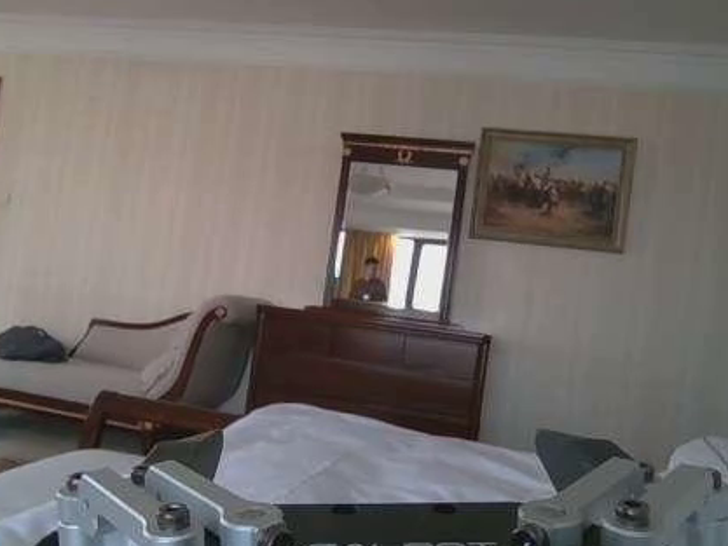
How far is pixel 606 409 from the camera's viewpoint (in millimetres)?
3520

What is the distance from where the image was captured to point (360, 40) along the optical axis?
12.742 ft

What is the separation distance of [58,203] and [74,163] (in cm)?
26.3

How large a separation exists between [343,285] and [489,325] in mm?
814

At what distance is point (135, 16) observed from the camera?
13.152 ft

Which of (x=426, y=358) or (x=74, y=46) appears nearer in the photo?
(x=426, y=358)

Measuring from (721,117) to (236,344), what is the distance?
8.855 ft

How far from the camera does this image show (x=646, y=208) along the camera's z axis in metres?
3.559

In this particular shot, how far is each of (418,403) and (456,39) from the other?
197.6 cm

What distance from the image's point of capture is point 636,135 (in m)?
3.593

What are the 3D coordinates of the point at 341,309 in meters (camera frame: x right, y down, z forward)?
(-0.127, 0.199, 3.729)

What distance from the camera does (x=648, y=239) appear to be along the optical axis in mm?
3545

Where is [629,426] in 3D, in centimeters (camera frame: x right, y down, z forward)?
(133.5, 77.6, 349.1)

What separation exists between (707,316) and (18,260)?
3.904 metres

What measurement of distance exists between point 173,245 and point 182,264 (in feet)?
0.415

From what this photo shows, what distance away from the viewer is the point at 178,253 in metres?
3.987

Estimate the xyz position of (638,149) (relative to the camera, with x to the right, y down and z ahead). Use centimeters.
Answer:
(140.5, -63.7, 358.5)

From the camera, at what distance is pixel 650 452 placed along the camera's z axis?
135.43 inches

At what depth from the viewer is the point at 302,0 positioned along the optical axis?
3.545m

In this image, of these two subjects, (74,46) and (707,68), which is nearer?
(707,68)

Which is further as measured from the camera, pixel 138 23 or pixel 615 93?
pixel 138 23
